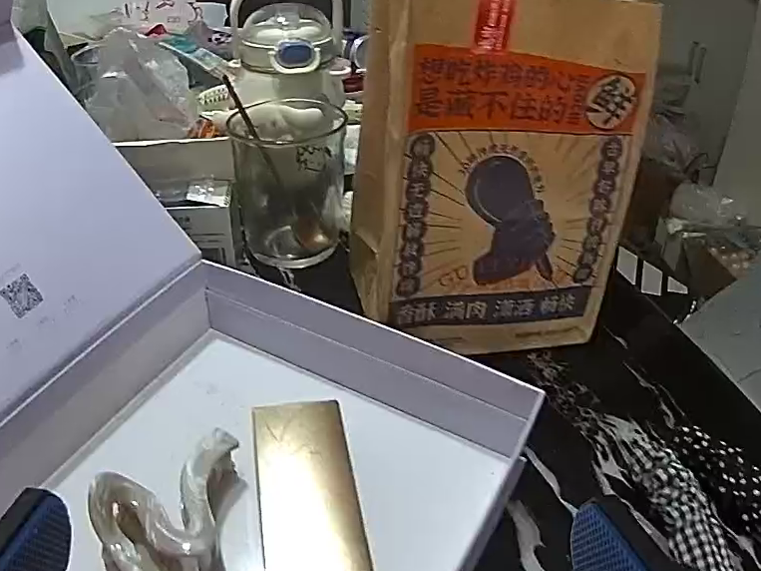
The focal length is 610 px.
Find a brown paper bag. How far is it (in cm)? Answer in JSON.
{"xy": [509, 163], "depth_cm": 30.9}
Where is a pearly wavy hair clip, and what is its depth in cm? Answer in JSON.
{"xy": [160, 542], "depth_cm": 25.0}
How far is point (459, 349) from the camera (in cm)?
38.1
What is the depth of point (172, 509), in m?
0.30
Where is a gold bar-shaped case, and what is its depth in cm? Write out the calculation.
Position in the image: (314, 512)
Opposite edges: (259, 518), (360, 501)
Span in the image = sqrt((360 - 259)**2 + (518 - 501)**2) = 102 px
Real span ~ 4.5 cm
Distance from the camera = focal length * real span / span in the image = 610 * 4.5 / 102 = 26.9 cm
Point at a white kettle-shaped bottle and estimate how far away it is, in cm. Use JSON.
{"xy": [284, 43], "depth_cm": 45.5}
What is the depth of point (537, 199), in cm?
32.3
